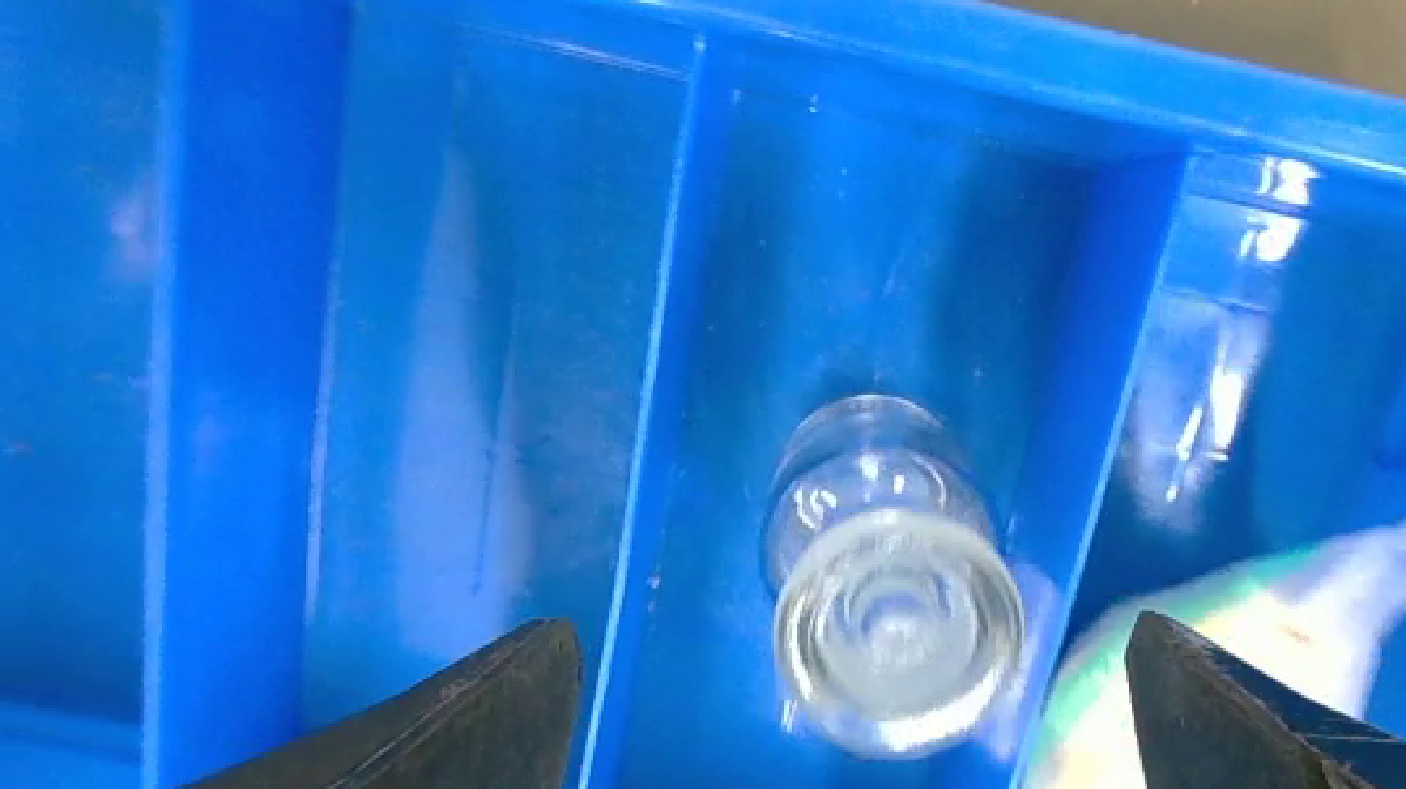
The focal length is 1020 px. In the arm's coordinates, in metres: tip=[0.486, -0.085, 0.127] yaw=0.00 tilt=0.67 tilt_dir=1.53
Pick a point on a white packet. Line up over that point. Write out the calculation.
White packet: at (1307, 615)
Spot straight below the gripper: (847, 632)
Error right in the image ≈ 0.077 m
Error up in the image ≈ -0.002 m
Image right, in the arm's axes = (cos(yaw), sin(yaw)) = (cos(0.00), sin(0.00)) = (1.000, 0.000)
Image up, in the arm's axes = (-sin(yaw), cos(yaw)) = (0.000, 1.000)
Move = error right · image right + error up · image up = 0.077 · (1.000, 0.000) + (-0.002) · (0.000, 1.000) = (0.077, -0.002) m
New position = tip + move = (0.486, -0.085) + (0.077, -0.002) = (0.563, -0.087) m
Length of the move = √(0.077² + (-0.002)²) = 0.077 m
Lined up already (within 0.02 m)? 0.077 ≥ 0.02, so no
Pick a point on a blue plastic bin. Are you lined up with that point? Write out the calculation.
Blue plastic bin: at (448, 231)
Spot straight below the gripper: (847, 632)
Error right in the image ≈ -0.086 m
Error up in the image ≈ 0.065 m
Image right, in the arm's axes = (cos(yaw), sin(yaw)) = (cos(0.00), sin(0.00)) = (1.000, 0.000)
Image up, in the arm's axes = (-sin(yaw), cos(yaw)) = (0.000, 1.000)
Move = error right · image right + error up · image up = -0.086 · (1.000, 0.000) + 0.065 · (0.000, 1.000) = (-0.086, 0.065) m
New position = tip + move = (0.486, -0.085) + (-0.086, 0.065) = (0.400, -0.020) m
Length of the move = √((-0.086)² + 0.065²) = 0.108 m
Lined up (within 0.02 m)? 0.108 ≥ 0.02, so no
